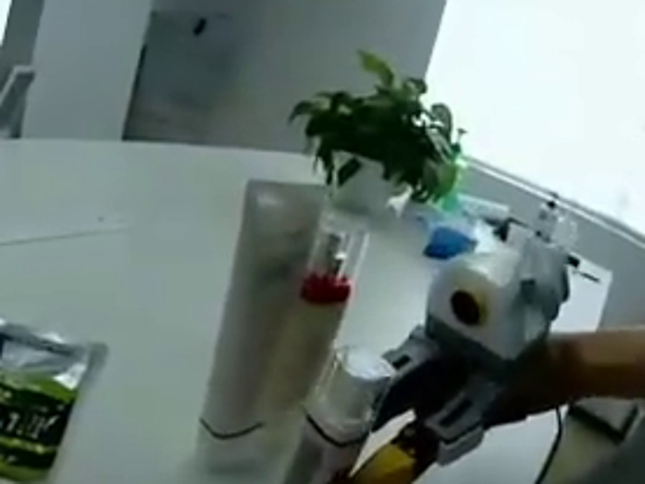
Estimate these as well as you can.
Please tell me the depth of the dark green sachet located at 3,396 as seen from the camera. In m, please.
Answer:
About 0.275 m
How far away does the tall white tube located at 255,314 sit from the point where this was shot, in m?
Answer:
About 0.257 m
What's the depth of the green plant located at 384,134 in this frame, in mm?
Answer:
About 1052 mm
